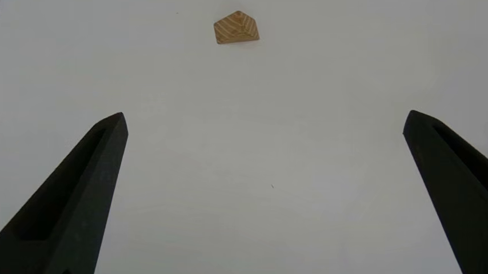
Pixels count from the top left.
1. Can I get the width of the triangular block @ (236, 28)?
3.2 cm
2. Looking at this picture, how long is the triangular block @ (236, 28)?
4.7 cm
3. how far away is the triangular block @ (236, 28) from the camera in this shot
38.6 cm
